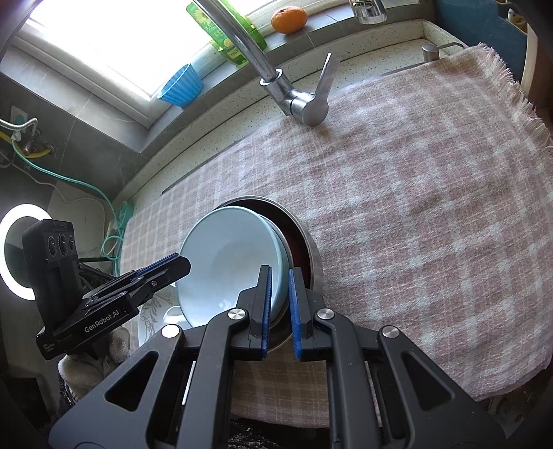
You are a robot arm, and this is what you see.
Q1. Camera-to-pixel (382, 297) range in centimeters? Roughly is fine. Format: JSON
A1. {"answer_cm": 17}

Q2. Pixel (292, 150) or pixel (312, 234): which one is farther away from the camera? Format: JSON
A2. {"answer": "pixel (292, 150)"}

Q3. Please tell me the depth of pixel (254, 171) as seen from the camera. Report lengths in centimeters. Roughly is fine. Format: JSON
A3. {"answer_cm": 30}

